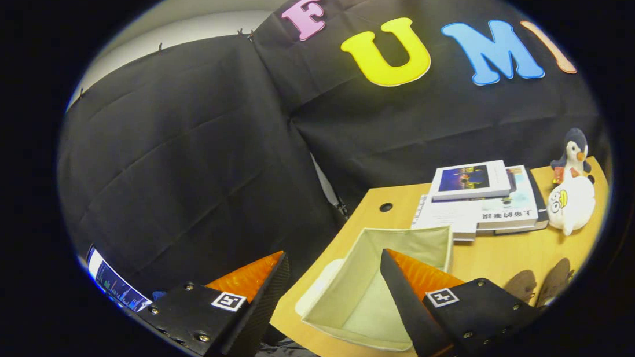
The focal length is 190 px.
Along the camera's viewing axis, the spot at (380, 179) is 78.6 cm out.
From the spot at (380, 179) to the spot at (257, 102) it is 67.3 cm.
The distance between the lens and the spot at (232, 163) is 68.1 cm.
The spot at (470, 120) lies at roughly 43.5 cm from the camera.
In this image, the spot at (257, 102) is behind the spot at (371, 73) by roughly 20.0 cm.
Comparing how far the spot at (439, 115) and the spot at (478, 224) are from the camera, the farther is the spot at (439, 115).
The spot at (470, 120) and the spot at (439, 115) sit about 12.2 cm from each other.
